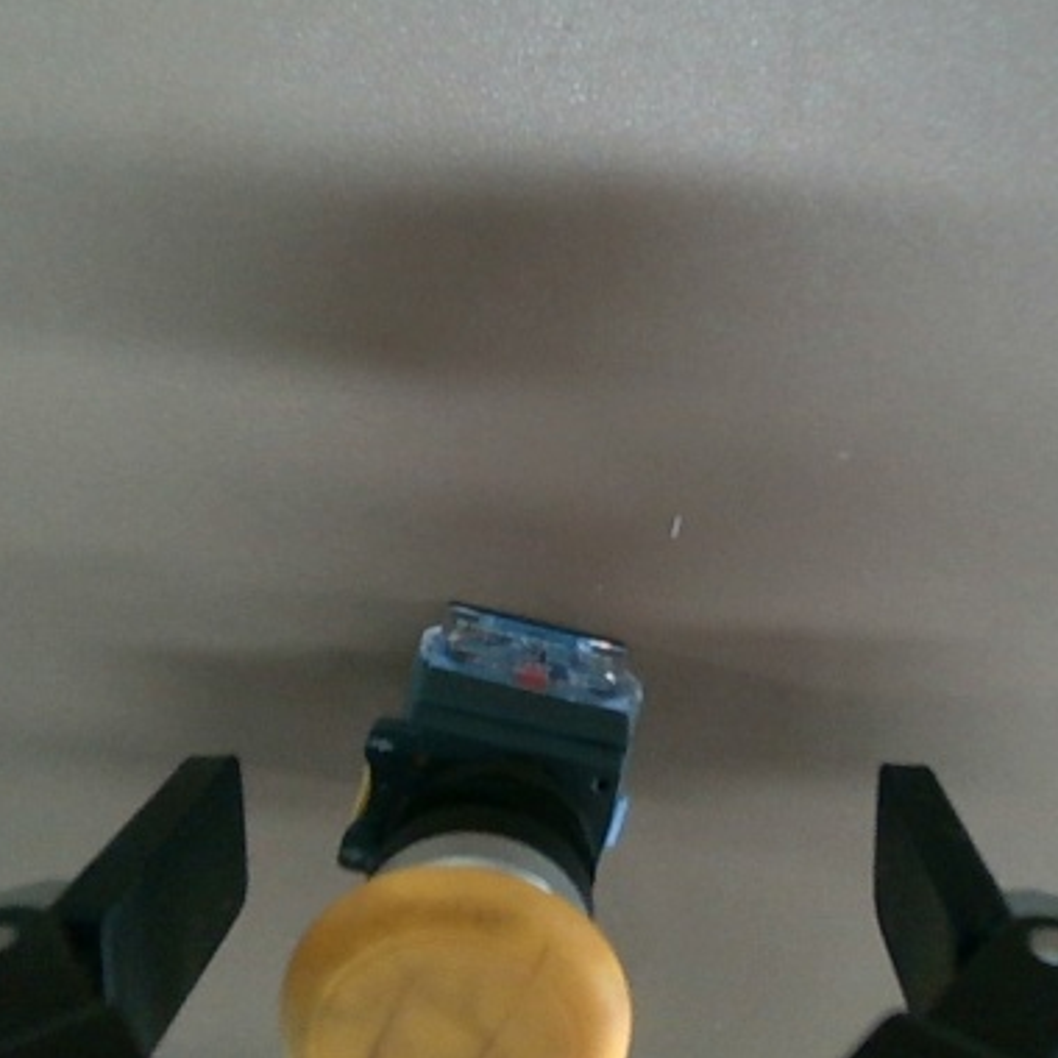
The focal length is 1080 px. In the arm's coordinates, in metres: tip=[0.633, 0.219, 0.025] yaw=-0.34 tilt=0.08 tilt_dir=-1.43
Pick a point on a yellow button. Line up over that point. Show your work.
Yellow button: at (455, 981)
Where the gripper would land: (570, 791)
Gap right in the image ≈ -0.012 m
Gap up in the image ≈ 0.009 m, after correcting for the viewing angle (in raw pixels, the point is below the landing spot)
Image right, in the arm's axes = (cos(yaw), sin(yaw)) = (cos(-0.34), sin(-0.34)) = (0.943, -0.333)
Image up, in the arm's axes = (-sin(yaw), cos(yaw)) = (0.333, 0.943)
Move = gap right × image right + gap up × image up = -0.012 × (0.943, -0.333) + 0.009 × (0.333, 0.943) = (-0.008, 0.012) m
Target = tip + move = (0.633, 0.219) + (-0.008, 0.012) = (0.625, 0.231) m
Length of the move = √((-0.008)² + 0.012²) = 0.014 m
Lined up to begin with (within 0.02 m)? 0.014 < 0.02, so yes
